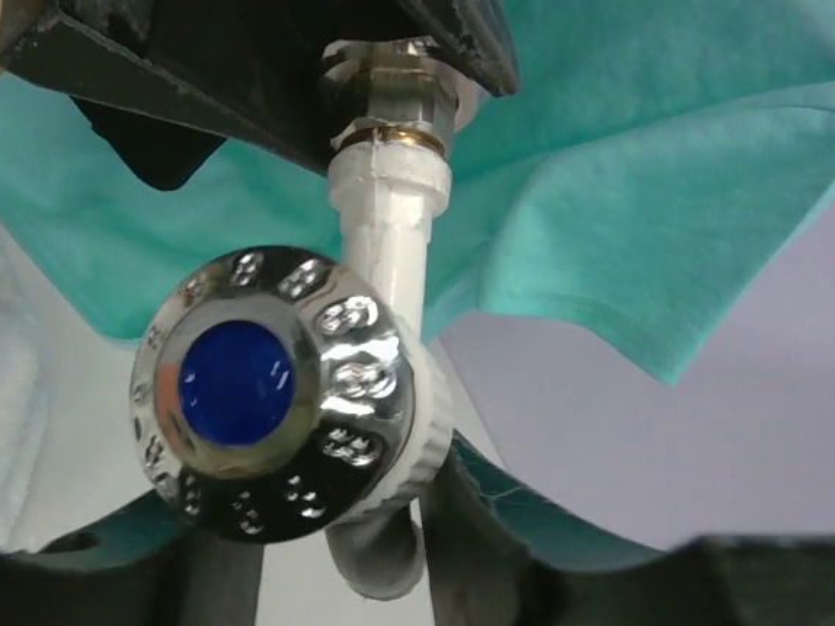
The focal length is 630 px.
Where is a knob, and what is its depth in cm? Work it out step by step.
Position in the image: (290, 396)
Opposite edges: (242, 251), (324, 527)
Apparent size = √((324 − 242)² + (527 − 251)²) = 288 px
Actual size ≈ 4.0 cm
Distance = focal length × actual size ÷ apparent size = 630 × 4.0 ÷ 288 = 8.8 cm
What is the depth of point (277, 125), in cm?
14.0
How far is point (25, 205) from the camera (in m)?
0.37
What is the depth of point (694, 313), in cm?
28.8
